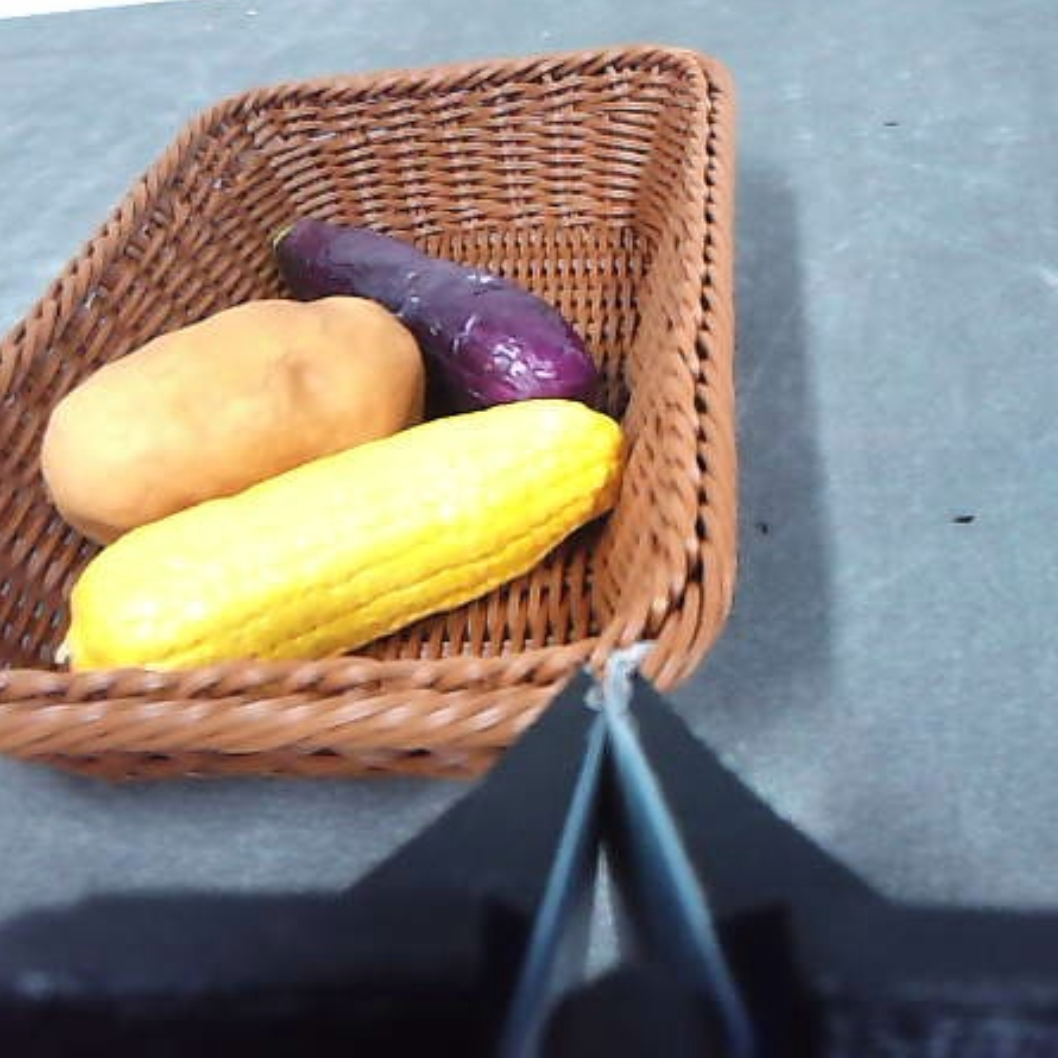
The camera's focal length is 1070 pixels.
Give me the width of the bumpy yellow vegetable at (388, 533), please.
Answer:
Probably around 42 millimetres.
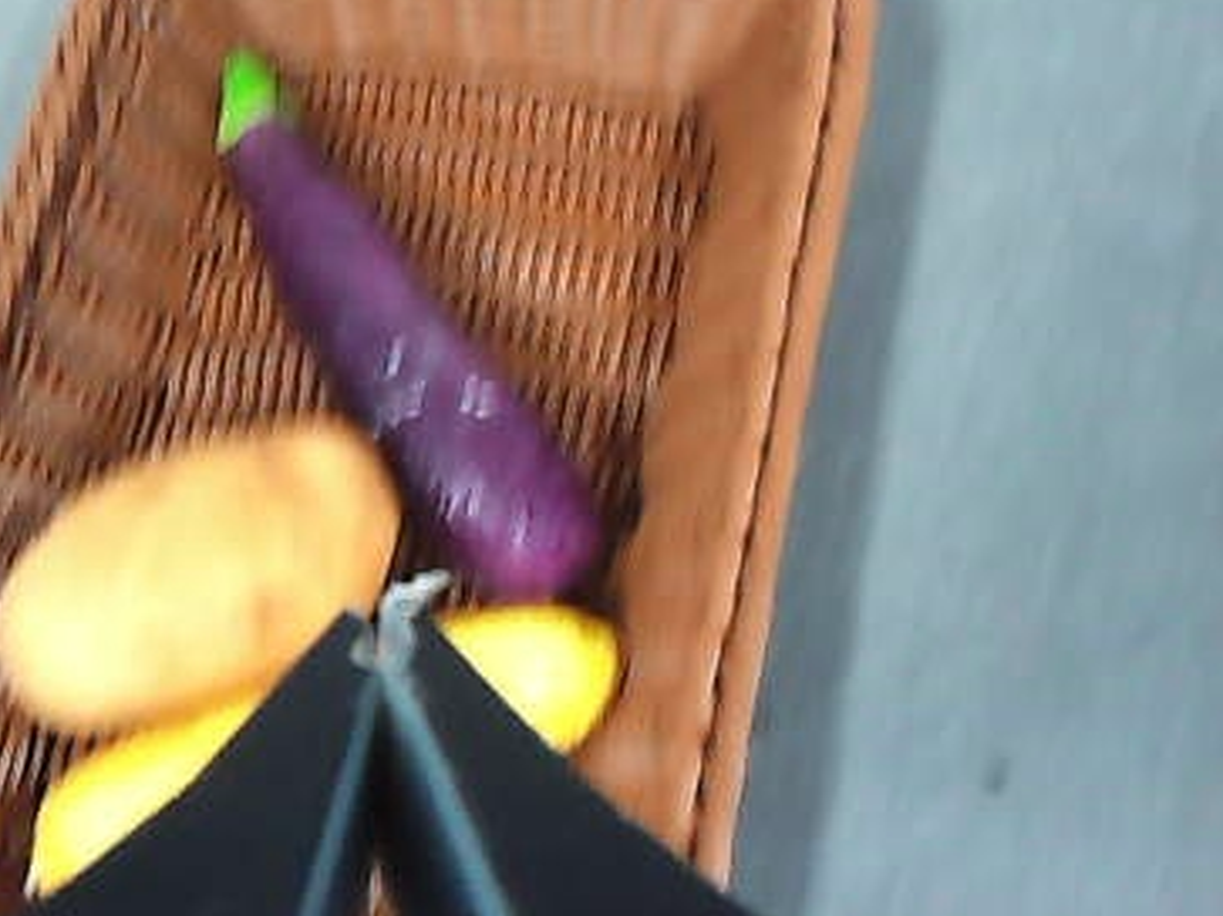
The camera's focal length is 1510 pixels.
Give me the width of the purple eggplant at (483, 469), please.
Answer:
Probably around 29 millimetres.
